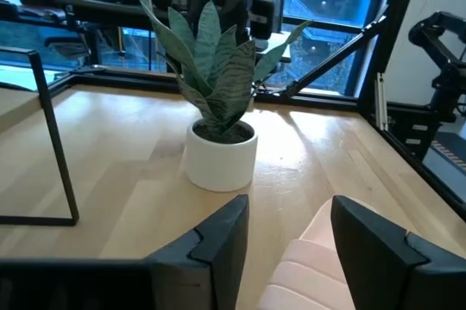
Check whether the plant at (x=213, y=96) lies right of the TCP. no
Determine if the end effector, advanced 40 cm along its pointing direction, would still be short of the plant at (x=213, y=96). no
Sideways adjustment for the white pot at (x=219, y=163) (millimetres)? left 70
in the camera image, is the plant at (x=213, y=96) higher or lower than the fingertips higher
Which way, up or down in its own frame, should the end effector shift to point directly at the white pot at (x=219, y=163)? down
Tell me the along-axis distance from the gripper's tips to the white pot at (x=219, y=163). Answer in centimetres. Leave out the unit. 24.3
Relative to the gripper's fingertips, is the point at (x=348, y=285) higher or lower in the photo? lower
